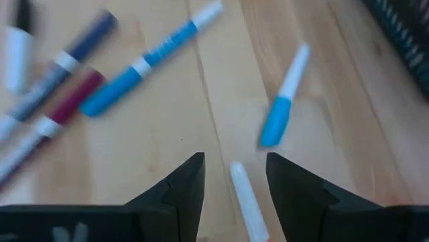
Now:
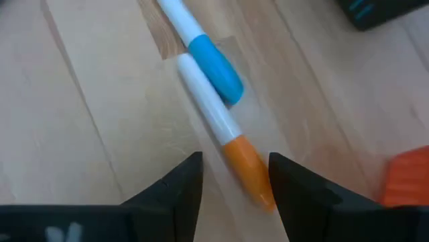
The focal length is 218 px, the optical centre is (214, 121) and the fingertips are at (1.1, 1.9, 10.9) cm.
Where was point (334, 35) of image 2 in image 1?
[405, 102]
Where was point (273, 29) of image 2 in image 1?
[354, 93]
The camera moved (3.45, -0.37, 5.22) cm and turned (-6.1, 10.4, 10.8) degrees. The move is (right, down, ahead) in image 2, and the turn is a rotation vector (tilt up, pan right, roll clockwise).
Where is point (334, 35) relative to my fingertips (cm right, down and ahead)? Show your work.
Match in image 1: (405, 102)
Lens distortion: small
Without the rotation = (405, 102) rotated by (6.1, -10.4, -10.8) degrees = (339, 54)
Disparity in y = 54 - 35 = 19 px
Pixels from centre = 54 - 121 = -67 px
Depth = (focal length * move down - pixels from centre * move ahead) / disparity = (218 * (-0.37) - (-67) * 5.22) / 19 = (-80.66 - (-349.74)) / 19 = 269.08 / 19 = 14.2 cm
Right of the camera = (x - centre x) * depth / focal length = (334 - 214) * 14.2 / 218 = 7.8 cm
Down from the camera = (y - centre y) * depth / focal length = (35 - 121) * 14.2 / 218 = -5.6 cm
Offset = (right, down, depth) - fingertips = (7.8, -5.6, 14.2) - (1.1, 1.9, 10.9) = (6.7, -7.5, 3.3) cm
Would the fingertips close on that exact spot? no
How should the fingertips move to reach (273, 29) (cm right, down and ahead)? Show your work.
Match in image 1: (354, 93)
Lens distortion: small
Without the rotation = (354, 93) rotated by (6.1, -10.4, -10.8) degrees = (297, 52)
Disparity in x = 297 - 273 = 24 px
Pixels from centre = 297 - 214 = 83 px
Depth = (focal length * move right - pixels from centre * move ahead) / disparity = (218 * 3.45 - 83 * 5.22) / 24 = (752.1 - 433.26) / 24 = 318.84 / 24 = 13.3 cm
Right of the camera = (x - centre x) * depth / focal length = (273 - 214) * 13.3 / 218 = 3.6 cm
Down from the camera = (y - centre y) * depth / focal length = (29 - 121) * 13.3 / 218 = -5.6 cm
Offset = (right, down, depth) - fingertips = (3.6, -5.6, 13.3) - (1.1, 1.9, 10.9) = (2.5, -7.5, 2.4) cm
Would the fingertips close on that exact spot? no
